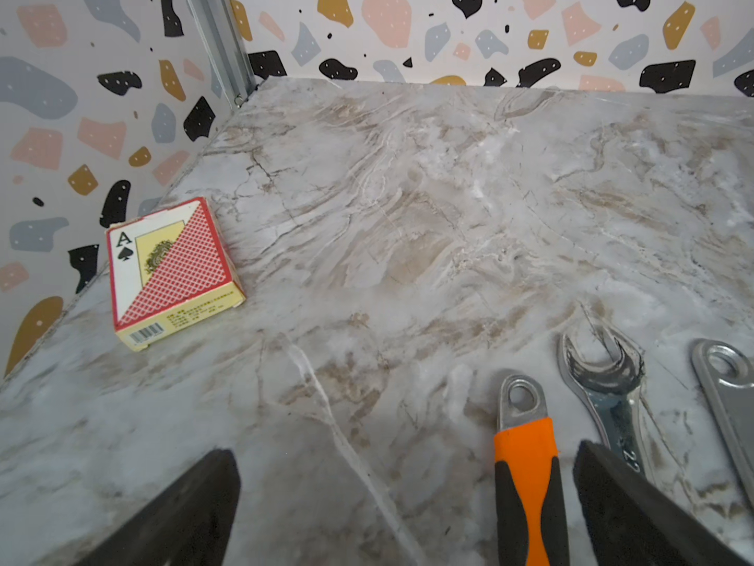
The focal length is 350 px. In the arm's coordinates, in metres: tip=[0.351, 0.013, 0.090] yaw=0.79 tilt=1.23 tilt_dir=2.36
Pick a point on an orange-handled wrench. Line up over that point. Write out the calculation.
Orange-handled wrench: at (525, 443)
Where the gripper would land: (408, 522)
Gap right in the image: about 0.053 m
Gap up in the image: about 0.026 m
Image right, in the arm's axes = (cos(yaw), sin(yaw)) = (cos(0.79), sin(0.79)) = (0.704, 0.710)
Image up, in the arm's axes = (-sin(yaw), cos(yaw)) = (-0.710, 0.704)
Move = gap right * image right + gap up * image up = 0.053 * (0.704, 0.710) + 0.026 * (-0.710, 0.704) = (0.019, 0.056) m
New position = tip + move = (0.351, 0.013) + (0.019, 0.056) = (0.370, 0.069) m
Length of the move = sqrt(0.019^2 + 0.056^2) = 0.059 m
Lined up to begin with (within 0.02 m)? 0.059 >= 0.02, so no
